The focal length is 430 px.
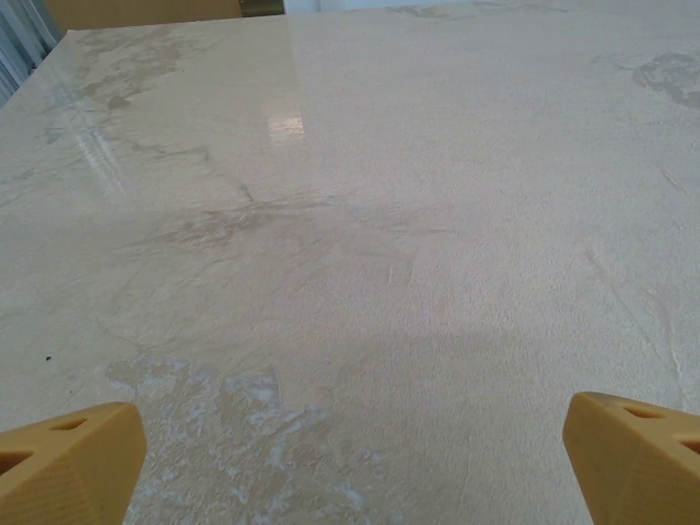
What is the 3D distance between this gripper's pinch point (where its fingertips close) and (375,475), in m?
0.065

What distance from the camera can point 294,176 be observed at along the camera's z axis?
24.4 cm

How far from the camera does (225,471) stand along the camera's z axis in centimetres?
14.8

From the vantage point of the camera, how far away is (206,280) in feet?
0.661

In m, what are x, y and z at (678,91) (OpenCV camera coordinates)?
(0.214, -0.108, 0.272)

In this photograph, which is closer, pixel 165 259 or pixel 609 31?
pixel 165 259

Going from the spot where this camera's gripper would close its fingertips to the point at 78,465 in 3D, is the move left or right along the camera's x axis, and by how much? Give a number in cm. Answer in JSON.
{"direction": "left", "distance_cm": 4.8}

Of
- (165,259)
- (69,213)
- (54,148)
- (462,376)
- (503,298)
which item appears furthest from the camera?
(54,148)

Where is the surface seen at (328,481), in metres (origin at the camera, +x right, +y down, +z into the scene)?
(-0.006, 0.076, 0.144)

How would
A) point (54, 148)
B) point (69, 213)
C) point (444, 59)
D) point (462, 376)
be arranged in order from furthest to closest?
point (444, 59) → point (54, 148) → point (69, 213) → point (462, 376)

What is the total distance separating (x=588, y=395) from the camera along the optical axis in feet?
0.282

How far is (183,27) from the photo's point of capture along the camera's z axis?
15.21 inches

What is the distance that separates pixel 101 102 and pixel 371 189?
22.4 cm

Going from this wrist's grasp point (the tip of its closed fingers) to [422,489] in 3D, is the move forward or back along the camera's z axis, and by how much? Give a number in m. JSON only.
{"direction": "forward", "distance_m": 0.047}

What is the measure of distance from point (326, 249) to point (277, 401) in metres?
0.076

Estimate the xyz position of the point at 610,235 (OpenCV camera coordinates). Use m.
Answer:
(0.127, -0.011, 0.202)

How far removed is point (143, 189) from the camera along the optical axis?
0.246 meters

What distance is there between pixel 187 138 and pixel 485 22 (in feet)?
0.850

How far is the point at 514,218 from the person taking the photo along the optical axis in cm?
21.3

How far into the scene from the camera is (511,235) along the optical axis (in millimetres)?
206

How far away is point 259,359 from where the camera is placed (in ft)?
0.572

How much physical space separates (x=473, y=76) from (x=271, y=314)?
0.226 metres

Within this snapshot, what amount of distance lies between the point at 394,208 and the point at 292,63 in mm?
175

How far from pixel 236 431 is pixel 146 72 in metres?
0.301

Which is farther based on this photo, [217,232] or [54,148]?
[54,148]

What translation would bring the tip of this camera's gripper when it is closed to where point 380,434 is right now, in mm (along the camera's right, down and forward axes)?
(12, 29, 59)
